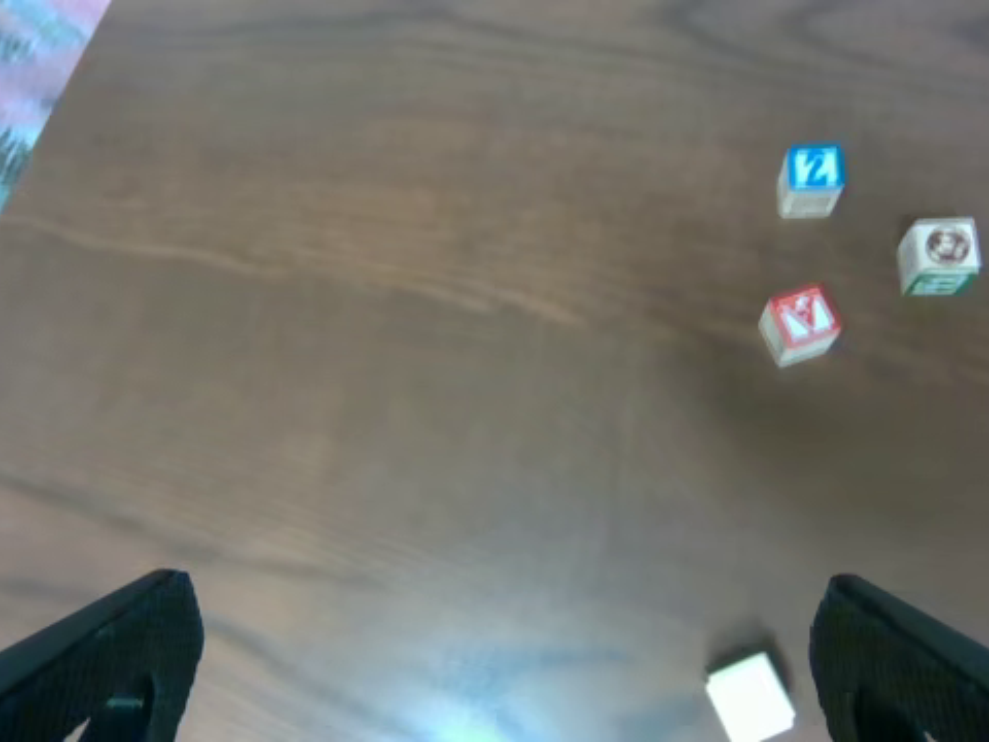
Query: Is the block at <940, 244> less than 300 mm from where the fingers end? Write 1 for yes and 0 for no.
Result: 0
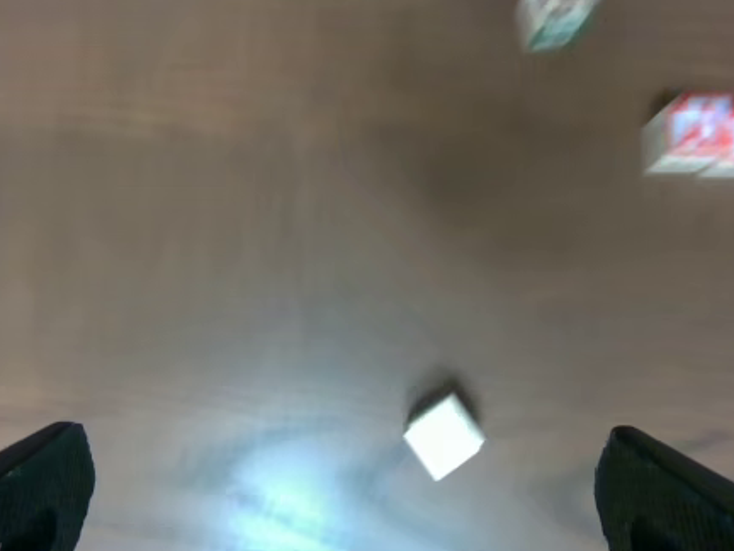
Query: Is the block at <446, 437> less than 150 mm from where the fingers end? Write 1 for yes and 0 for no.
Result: 0
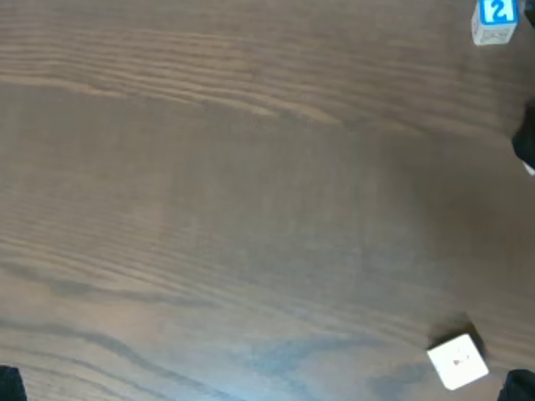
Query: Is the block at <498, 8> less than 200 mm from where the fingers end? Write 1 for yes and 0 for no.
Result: 0
